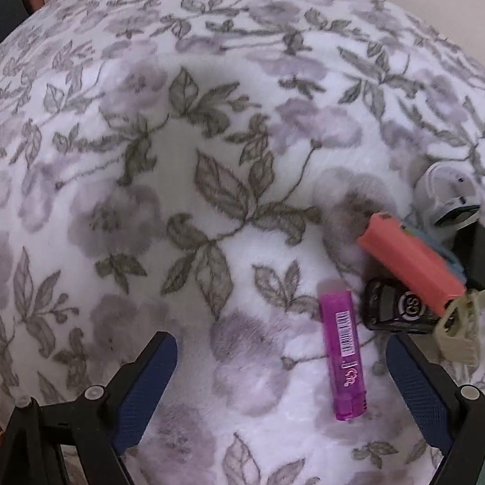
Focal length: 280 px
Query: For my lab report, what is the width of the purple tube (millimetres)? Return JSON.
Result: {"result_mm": 19}
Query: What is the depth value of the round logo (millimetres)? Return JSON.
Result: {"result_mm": 147}
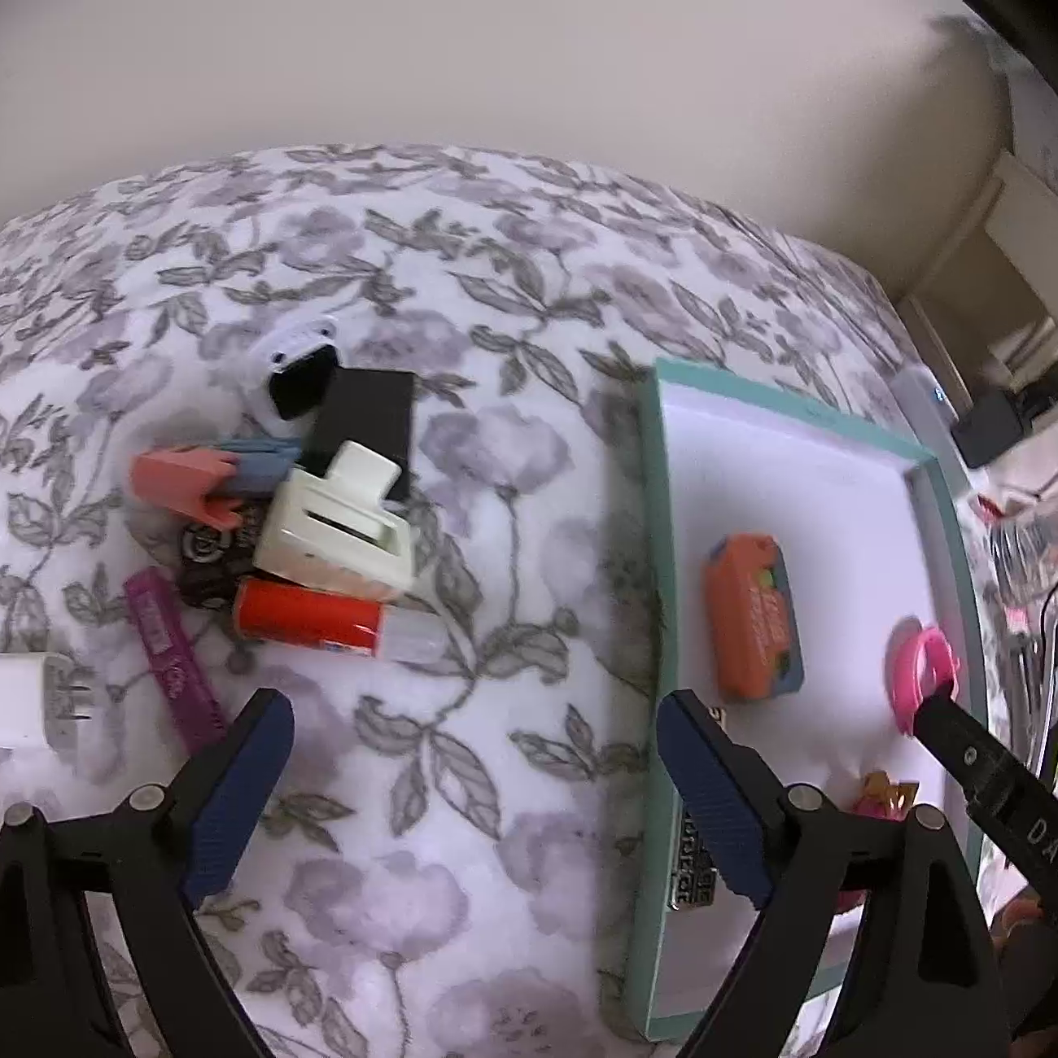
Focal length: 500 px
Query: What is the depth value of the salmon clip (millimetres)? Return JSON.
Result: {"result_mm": 148}
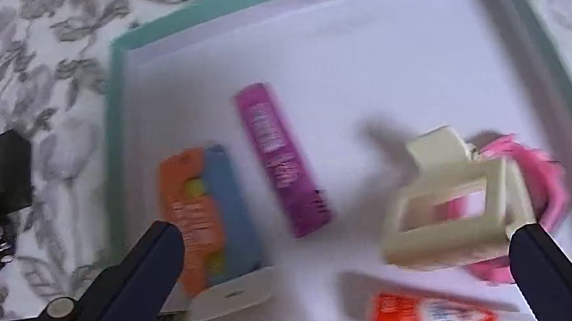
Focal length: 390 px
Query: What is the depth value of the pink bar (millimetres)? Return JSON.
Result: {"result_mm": 181}
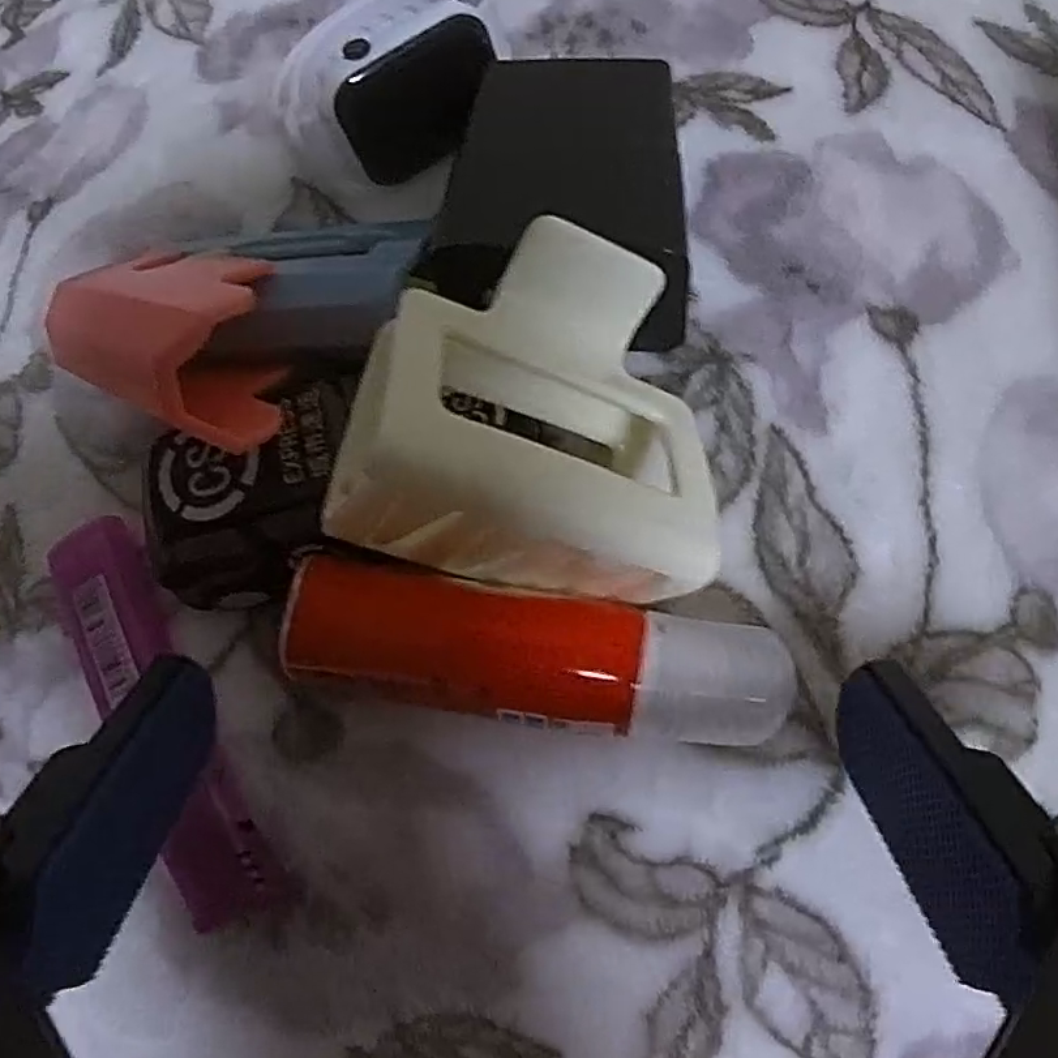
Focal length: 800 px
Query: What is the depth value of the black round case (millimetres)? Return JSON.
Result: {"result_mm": 119}
